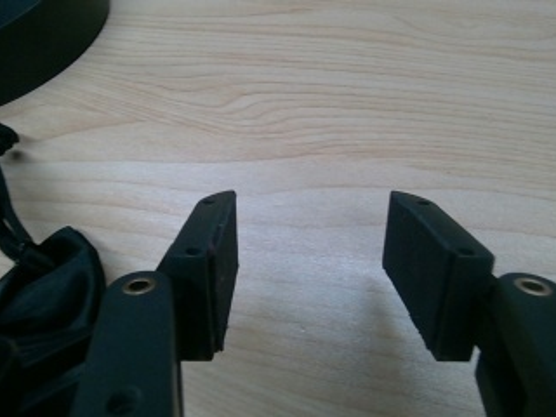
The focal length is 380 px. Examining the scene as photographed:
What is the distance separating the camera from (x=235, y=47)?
191mm

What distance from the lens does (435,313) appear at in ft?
0.247

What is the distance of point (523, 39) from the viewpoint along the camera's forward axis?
0.176 m

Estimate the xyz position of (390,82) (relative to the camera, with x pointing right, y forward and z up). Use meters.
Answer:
(0.050, 0.168, 0.056)

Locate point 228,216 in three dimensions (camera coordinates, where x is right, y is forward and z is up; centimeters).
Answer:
(-1.2, 9.0, -0.2)

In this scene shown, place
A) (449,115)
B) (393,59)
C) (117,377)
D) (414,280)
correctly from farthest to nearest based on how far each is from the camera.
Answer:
(393,59), (449,115), (414,280), (117,377)

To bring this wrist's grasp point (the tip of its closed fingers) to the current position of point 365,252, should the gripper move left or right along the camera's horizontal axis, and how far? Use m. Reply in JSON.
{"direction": "right", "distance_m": 0.020}

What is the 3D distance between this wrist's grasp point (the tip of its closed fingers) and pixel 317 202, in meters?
0.029

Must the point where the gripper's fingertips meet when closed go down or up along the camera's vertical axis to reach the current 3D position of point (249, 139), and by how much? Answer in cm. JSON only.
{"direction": "up", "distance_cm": 3.5}

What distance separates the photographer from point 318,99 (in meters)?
0.166

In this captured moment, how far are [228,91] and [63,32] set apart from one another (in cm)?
9.0

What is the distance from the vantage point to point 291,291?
12.3cm

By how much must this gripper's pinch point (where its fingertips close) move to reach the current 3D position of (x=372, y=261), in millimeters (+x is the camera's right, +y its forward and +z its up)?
(22, 13, -11)

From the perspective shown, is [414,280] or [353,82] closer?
[414,280]

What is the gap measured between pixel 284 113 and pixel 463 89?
7.8 centimetres

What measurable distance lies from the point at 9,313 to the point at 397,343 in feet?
0.347

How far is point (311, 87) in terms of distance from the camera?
17.1 cm

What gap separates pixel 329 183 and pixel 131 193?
0.253 feet

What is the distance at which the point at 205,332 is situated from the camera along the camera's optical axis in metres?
0.074

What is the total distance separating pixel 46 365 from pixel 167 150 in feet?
0.361

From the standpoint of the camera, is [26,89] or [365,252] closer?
[365,252]

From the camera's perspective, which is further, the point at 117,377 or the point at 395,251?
the point at 395,251

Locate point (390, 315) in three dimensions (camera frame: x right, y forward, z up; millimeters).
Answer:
(35, 116, -33)

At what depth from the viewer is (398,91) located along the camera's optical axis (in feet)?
0.540

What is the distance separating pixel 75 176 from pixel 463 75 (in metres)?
0.172

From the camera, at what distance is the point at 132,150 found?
16.0 cm

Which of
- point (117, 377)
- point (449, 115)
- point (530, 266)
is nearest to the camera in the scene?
point (117, 377)
